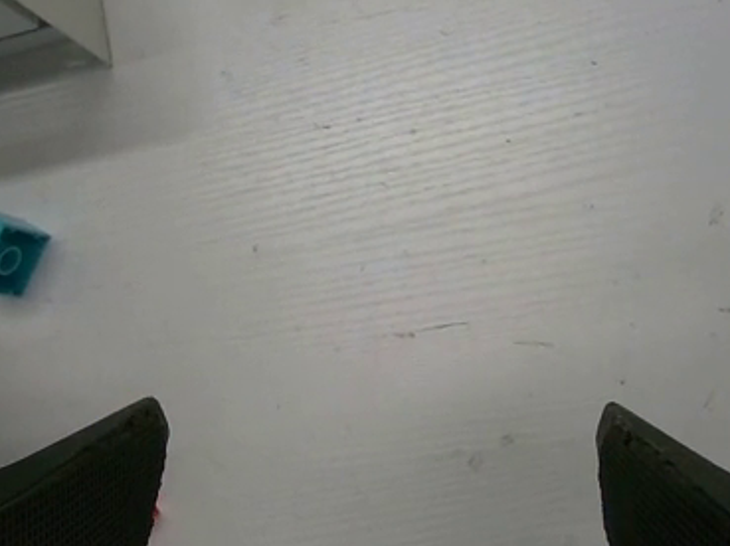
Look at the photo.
Taking depth into account, what's the distance between pixel 143,380 and pixel 521,260? -> 17.0cm
Say the depth of pixel 521,260. -> 30.9cm
What's the camera's distance to pixel 204,313? -> 33.7cm
From the camera, how far is pixel 224,141? -> 34.3cm
i need the depth for pixel 143,380 -> 34.0cm
Please estimate how far pixel 517,285 lies from pixel 224,141. -> 14.0cm
How far away does pixel 517,285 sit from the point where this was shot? -> 30.9cm
